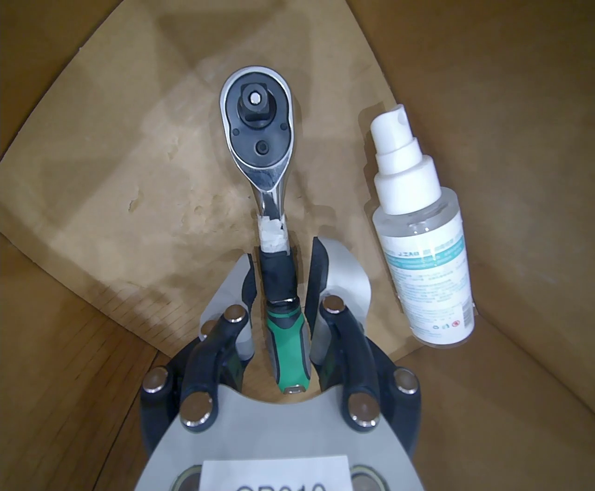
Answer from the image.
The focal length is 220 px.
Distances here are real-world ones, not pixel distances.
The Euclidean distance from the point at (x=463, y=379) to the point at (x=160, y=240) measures 223 mm.
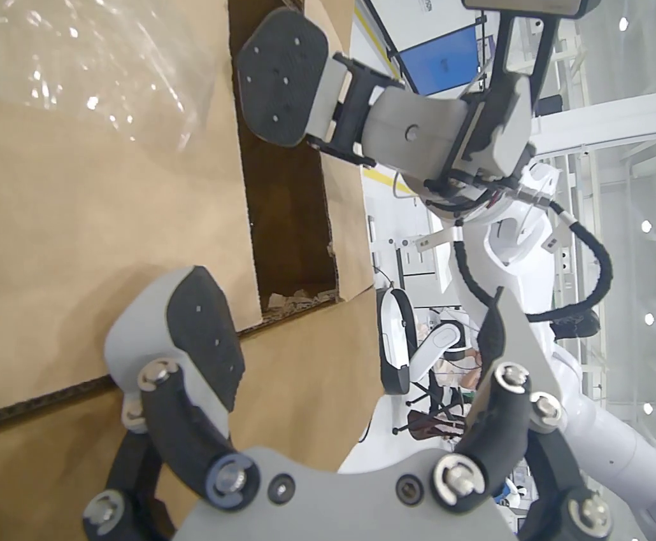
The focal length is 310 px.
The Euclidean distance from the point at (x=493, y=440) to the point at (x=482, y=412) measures 10 mm.
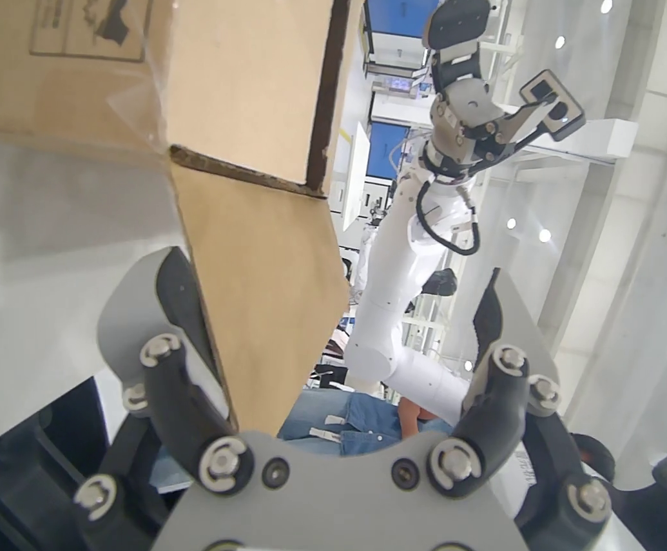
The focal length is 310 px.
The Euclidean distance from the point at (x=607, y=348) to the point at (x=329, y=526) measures 5665 mm.
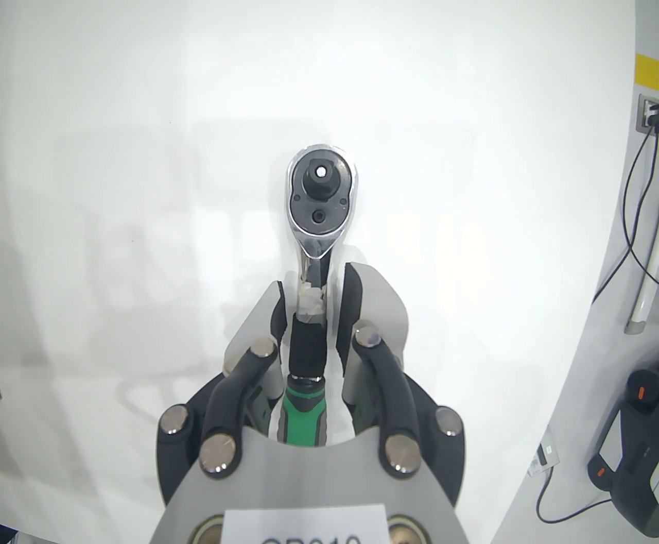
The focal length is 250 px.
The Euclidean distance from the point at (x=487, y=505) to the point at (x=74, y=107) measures 373 mm.
